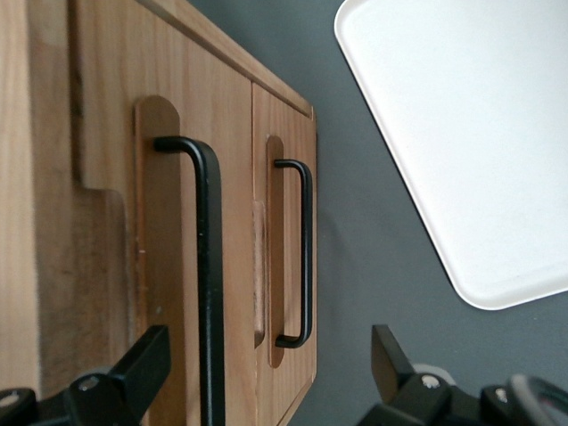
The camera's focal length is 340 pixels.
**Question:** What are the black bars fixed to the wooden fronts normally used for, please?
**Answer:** Pulling something open or closed.

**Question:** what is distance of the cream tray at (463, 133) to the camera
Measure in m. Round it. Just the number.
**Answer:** 0.36

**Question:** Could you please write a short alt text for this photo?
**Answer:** A robot's wrist camera looks down at a wooden unit with black handles beside a white tray on a grey surface.

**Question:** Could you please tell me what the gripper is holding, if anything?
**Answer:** Nothing, it appears empty.

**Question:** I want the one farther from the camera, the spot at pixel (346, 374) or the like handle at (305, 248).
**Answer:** spot at pixel (346, 374)

